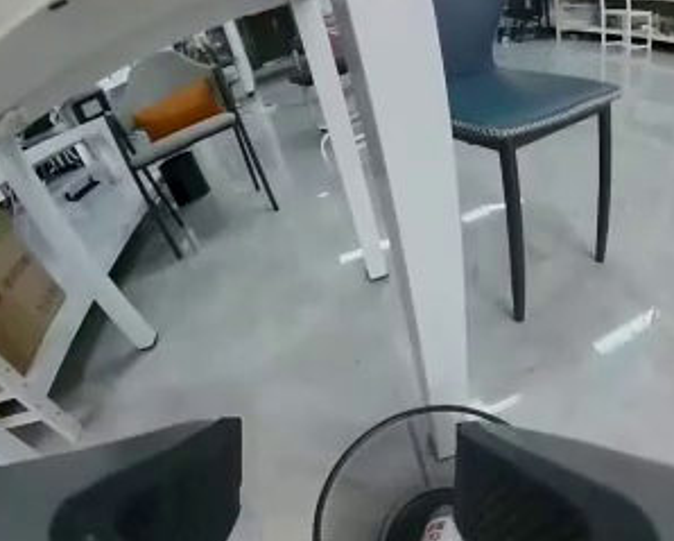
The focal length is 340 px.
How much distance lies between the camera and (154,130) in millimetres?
1342

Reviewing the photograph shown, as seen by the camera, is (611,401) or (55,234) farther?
(55,234)

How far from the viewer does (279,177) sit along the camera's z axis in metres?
1.791

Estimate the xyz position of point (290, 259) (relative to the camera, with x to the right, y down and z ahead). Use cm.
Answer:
(-15.6, -3.8, 114.3)

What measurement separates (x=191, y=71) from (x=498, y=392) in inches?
65.30

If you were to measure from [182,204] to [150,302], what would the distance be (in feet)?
3.019

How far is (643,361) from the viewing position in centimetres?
51.5

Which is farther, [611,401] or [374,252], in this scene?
[374,252]

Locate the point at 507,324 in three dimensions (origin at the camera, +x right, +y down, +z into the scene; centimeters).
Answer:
(37.0, 12.0, 69.0)

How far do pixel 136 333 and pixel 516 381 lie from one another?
39.21 inches

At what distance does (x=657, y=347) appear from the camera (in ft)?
1.714

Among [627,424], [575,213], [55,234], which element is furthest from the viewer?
[575,213]

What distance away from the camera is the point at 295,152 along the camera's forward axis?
81.61 inches

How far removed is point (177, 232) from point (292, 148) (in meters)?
0.971

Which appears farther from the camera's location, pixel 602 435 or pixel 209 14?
pixel 209 14

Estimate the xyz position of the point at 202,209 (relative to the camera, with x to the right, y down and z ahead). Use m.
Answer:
(-0.719, -0.323, 1.738)

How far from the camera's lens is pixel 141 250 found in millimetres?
1560

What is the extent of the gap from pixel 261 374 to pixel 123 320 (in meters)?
0.462

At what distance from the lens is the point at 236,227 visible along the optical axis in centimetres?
145.3

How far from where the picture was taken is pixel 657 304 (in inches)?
23.40

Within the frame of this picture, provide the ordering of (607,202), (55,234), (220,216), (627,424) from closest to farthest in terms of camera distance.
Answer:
(627,424) < (607,202) < (55,234) < (220,216)

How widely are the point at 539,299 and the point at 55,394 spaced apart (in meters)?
1.434

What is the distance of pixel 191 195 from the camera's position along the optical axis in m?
1.910
